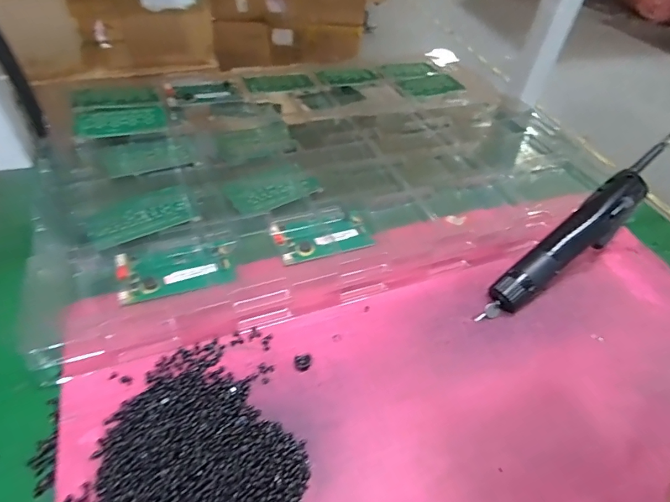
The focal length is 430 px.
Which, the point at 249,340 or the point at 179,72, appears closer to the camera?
the point at 249,340

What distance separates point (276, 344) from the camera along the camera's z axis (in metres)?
0.378

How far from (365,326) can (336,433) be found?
10.0 centimetres

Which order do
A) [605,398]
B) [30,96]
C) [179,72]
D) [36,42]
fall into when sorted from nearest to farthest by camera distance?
[605,398]
[30,96]
[36,42]
[179,72]

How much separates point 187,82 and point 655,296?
1008 mm

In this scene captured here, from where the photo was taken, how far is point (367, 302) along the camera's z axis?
1.368ft

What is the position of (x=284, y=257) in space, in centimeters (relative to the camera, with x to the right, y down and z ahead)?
(-5.2, 0.7, 43.9)

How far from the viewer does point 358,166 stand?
0.542 metres

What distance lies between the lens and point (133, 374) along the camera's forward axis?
1.143 ft

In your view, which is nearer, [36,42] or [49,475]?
[49,475]

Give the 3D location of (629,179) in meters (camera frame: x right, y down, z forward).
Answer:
(0.304, -0.074, 0.439)

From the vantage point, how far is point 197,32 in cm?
97.0

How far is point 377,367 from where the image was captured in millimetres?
370

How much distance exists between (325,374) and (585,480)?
213mm

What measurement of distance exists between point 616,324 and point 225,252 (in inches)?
15.67

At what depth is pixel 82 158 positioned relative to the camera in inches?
19.87

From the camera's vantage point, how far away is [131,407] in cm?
32.6

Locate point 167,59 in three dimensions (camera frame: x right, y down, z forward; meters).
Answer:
(-0.383, -0.439, 0.978)

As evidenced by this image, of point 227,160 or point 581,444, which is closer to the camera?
point 581,444

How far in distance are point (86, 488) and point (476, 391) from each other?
305mm

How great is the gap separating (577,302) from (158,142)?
1.696 feet

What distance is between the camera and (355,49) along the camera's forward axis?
226.8cm

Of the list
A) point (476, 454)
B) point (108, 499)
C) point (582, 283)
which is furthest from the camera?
point (582, 283)
